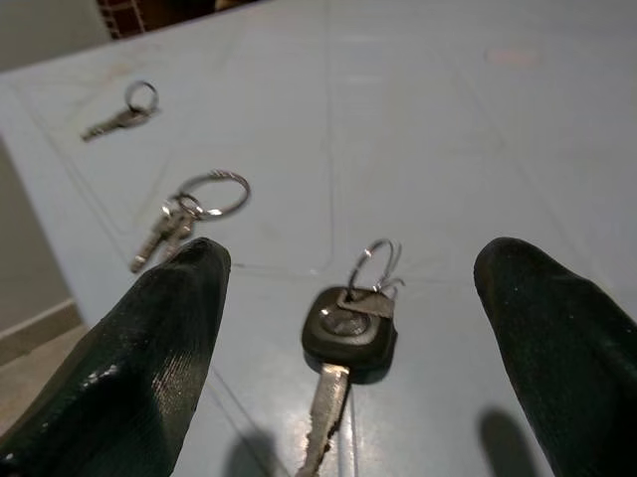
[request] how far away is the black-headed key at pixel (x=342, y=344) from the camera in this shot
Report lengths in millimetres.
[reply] 147 mm
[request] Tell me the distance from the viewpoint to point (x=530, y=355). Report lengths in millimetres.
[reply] 79 mm
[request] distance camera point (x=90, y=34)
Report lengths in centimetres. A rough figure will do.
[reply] 84 cm
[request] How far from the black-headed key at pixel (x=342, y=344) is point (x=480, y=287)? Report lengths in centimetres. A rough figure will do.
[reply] 6 cm
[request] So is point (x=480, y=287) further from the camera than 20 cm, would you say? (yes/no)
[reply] no
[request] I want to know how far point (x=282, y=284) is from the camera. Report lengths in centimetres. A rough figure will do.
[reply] 18 cm
